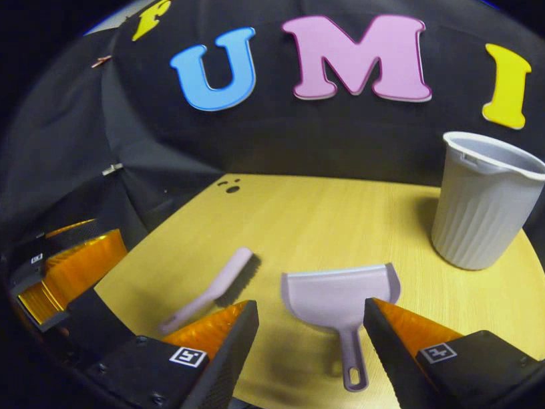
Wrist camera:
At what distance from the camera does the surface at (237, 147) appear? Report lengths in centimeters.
62.8

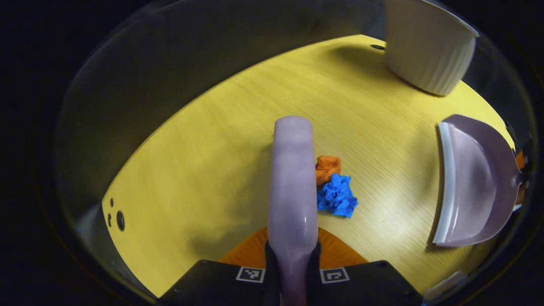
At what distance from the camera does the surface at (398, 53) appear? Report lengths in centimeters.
18.0

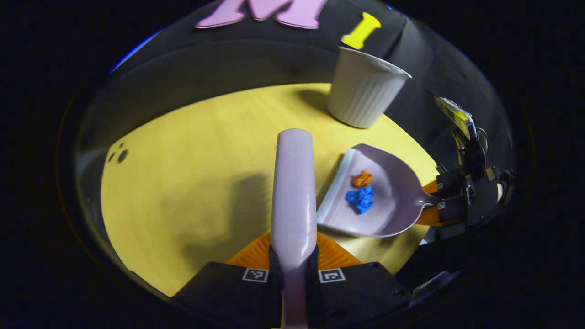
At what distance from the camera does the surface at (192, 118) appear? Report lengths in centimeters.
30.6

